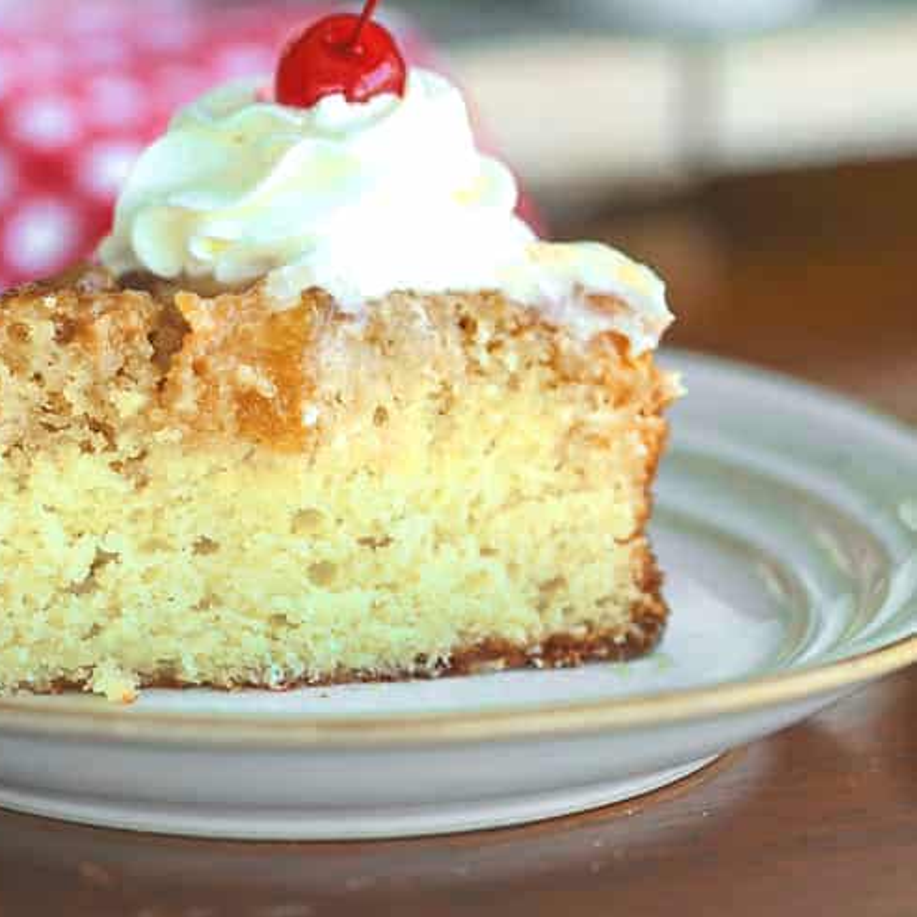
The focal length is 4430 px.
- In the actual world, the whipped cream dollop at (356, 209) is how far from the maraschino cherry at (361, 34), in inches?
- ~1.2 in
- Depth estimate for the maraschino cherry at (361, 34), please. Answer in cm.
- ~56.7 cm
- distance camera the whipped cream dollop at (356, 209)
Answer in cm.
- ~54.6 cm
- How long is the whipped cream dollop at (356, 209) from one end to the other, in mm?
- ~67 mm
